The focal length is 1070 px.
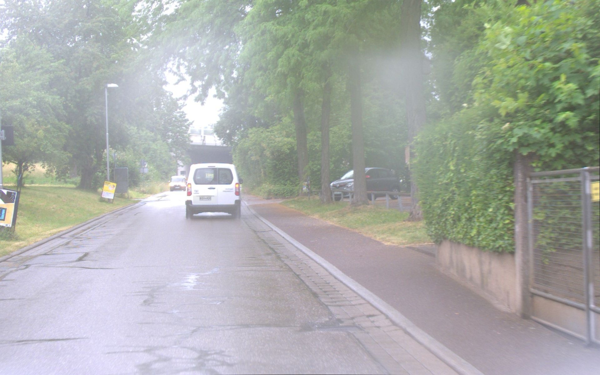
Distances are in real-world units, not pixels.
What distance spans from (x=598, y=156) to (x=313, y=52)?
18.6 metres

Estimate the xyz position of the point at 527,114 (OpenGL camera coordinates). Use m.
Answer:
(2.27, 0.68, -10.63)

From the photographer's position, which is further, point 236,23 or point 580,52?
point 236,23

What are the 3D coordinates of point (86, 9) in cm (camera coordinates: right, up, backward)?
(-1233, 1005, -6226)

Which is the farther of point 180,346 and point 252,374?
point 180,346

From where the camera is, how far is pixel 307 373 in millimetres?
8064

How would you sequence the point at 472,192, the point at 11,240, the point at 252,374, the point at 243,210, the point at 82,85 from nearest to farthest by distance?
the point at 252,374
the point at 472,192
the point at 11,240
the point at 243,210
the point at 82,85

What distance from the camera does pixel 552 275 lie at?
10113mm

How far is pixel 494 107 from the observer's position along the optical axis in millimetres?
10812

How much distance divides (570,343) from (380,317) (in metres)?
2.60

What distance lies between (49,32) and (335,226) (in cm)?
3911

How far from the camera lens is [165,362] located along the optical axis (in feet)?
28.3

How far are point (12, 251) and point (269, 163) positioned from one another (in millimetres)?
47914

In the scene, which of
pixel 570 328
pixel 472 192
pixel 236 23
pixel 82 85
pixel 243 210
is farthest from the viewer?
pixel 82 85

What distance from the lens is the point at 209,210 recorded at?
34653mm

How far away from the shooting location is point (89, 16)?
203 feet

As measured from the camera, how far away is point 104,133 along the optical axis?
202 ft

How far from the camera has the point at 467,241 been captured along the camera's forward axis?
13055 mm

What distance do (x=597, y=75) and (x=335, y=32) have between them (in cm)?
1770

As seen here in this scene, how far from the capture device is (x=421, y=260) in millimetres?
16330

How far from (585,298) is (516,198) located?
6.25 feet

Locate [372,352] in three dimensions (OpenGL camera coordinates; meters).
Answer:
(0.64, -1.43, -9.12)

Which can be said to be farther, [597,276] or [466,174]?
[466,174]
